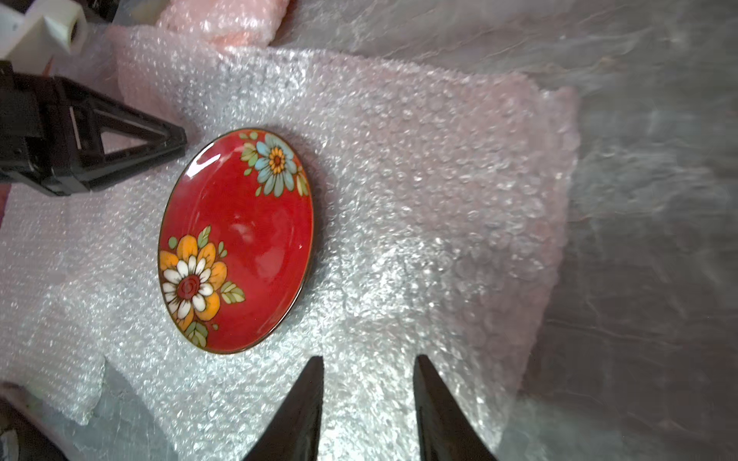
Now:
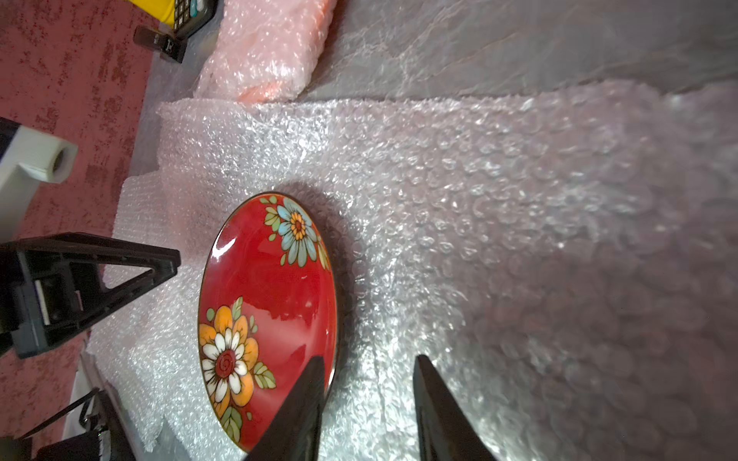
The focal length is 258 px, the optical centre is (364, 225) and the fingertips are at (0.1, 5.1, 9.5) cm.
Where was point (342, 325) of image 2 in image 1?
[313, 242]
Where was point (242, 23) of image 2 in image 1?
out of view
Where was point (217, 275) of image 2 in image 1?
[183, 206]
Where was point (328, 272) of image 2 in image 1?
[306, 198]
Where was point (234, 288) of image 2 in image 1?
[202, 218]
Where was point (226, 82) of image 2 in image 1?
[189, 30]
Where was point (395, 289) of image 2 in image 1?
[359, 211]
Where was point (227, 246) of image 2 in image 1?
[197, 178]
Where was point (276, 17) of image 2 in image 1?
out of view
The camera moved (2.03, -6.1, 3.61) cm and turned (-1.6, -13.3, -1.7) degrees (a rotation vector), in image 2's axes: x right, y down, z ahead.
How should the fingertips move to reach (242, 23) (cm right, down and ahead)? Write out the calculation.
Match in image 1: out of view, so can't triangulate
Depth ≈ 21.3 cm
Right of the camera ≈ -10.1 cm
Down from the camera ≈ -15.6 cm
Offset = (right, down, depth) − fingertips = (-10.1, -15.6, 21.3) − (0.1, 5.1, 9.5) = (-10.2, -20.7, 11.8) cm
Is that point where the fingertips would close? no
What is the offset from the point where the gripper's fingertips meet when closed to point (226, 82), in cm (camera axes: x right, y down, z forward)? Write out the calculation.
Match in image 1: (189, 30)
Lens distortion: small, but non-square pixels can throw off triangulation
Depth ≈ 20.9 cm
Right of the camera ≈ -11.2 cm
Down from the camera ≈ -10.9 cm
Offset = (right, down, depth) − fingertips = (-11.2, -10.9, 20.9) − (0.1, 5.1, 9.5) = (-11.3, -16.0, 11.4) cm
Is that point where the fingertips would close? no
